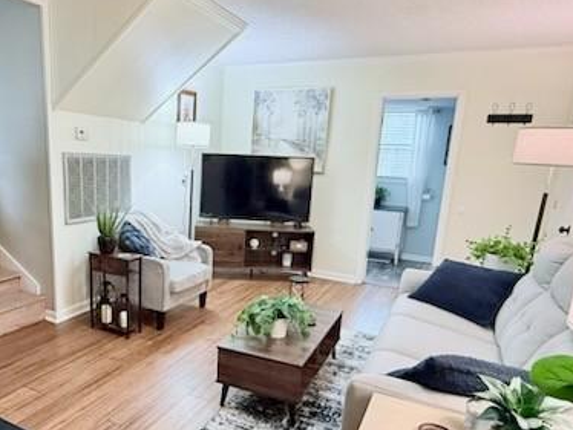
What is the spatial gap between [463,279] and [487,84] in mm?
2424

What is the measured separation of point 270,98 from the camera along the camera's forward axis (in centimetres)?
559

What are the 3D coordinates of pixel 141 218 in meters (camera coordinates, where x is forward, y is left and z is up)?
(3.82, 1.26, -0.03)

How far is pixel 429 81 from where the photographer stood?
499 cm

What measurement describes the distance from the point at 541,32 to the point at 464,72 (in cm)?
79

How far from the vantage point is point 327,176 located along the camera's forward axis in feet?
17.9

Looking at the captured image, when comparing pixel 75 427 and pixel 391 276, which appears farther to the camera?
pixel 391 276

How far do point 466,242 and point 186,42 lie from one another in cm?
339

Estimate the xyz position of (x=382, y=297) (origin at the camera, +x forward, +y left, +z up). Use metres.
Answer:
(4.92, -0.98, -0.89)

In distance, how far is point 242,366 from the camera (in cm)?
234

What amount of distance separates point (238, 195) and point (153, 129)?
4.06 feet

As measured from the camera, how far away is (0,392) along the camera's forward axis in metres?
2.35

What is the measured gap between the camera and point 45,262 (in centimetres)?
340

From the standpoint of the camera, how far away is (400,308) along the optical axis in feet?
10.0

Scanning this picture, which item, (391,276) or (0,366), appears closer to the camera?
(0,366)

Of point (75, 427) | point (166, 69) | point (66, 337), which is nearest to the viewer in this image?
point (75, 427)

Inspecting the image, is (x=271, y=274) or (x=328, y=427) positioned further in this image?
(x=271, y=274)

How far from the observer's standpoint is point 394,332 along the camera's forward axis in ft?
8.55

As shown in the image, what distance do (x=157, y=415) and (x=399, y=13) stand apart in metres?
3.22

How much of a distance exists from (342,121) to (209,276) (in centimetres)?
243

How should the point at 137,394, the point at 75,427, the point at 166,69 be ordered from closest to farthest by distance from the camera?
the point at 75,427 → the point at 137,394 → the point at 166,69

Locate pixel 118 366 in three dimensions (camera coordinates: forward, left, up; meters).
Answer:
(2.82, 1.12, -1.01)

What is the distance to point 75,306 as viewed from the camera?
3.61m
